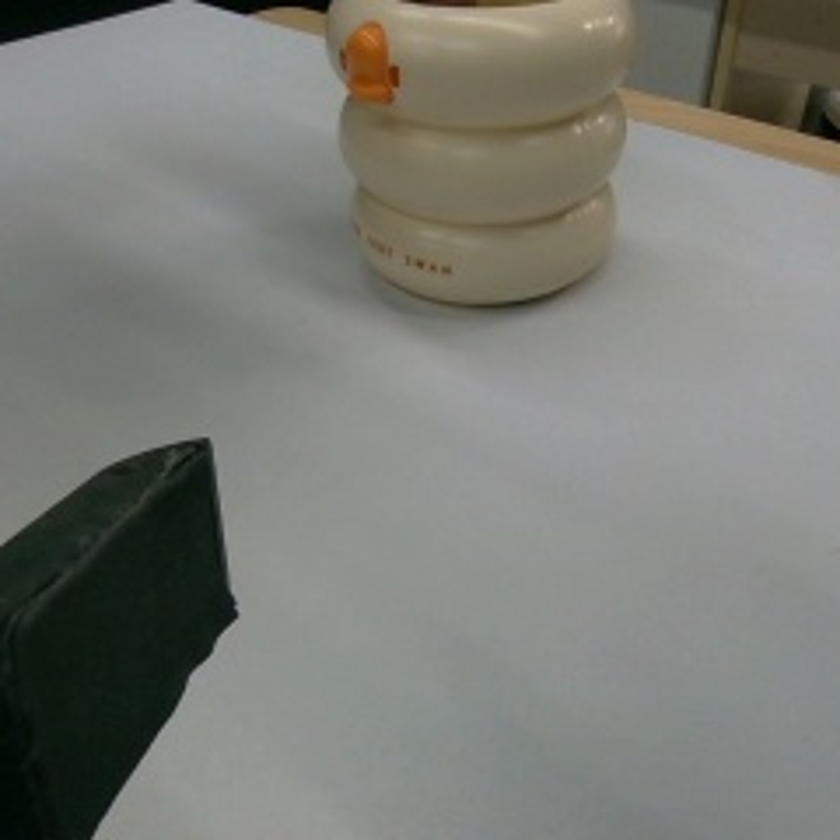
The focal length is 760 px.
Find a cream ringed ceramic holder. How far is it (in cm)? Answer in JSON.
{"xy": [488, 148], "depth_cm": 23.8}
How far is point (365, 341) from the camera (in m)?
0.266
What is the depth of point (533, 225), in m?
0.260
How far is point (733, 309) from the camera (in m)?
0.282
